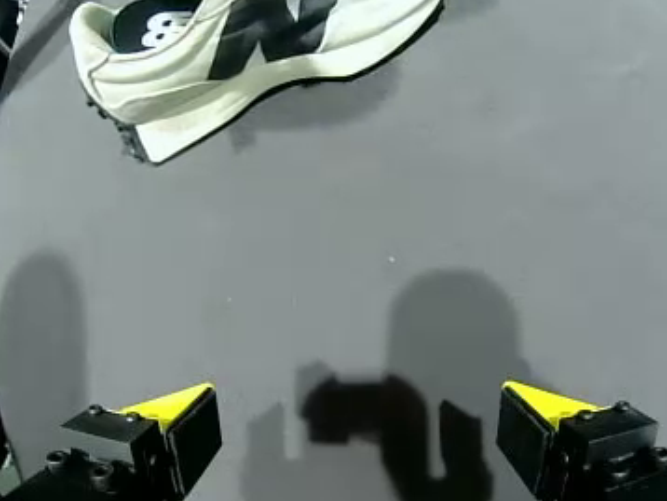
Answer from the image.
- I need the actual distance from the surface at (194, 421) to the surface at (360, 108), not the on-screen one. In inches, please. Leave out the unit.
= 8.9
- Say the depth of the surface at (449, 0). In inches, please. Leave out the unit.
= 11.3
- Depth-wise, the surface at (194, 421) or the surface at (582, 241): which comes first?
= surface at (194, 421)
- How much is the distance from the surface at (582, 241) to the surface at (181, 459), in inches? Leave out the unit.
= 9.2
